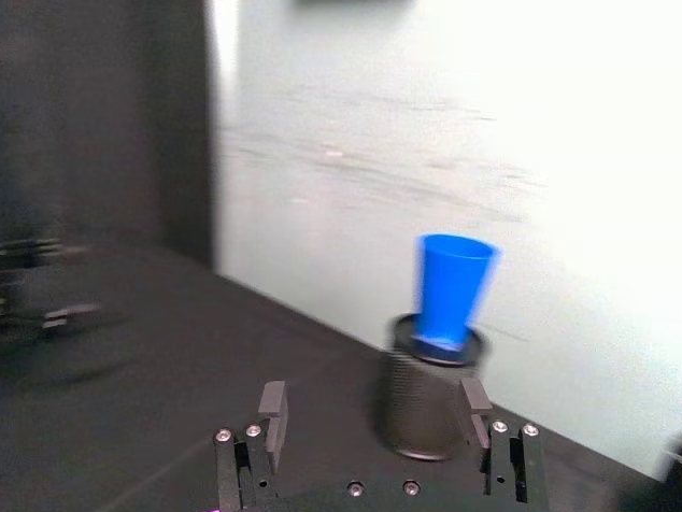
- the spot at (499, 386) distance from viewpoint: 72 cm
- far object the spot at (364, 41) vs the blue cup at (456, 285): the spot at (364, 41)
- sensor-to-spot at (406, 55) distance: 70 cm
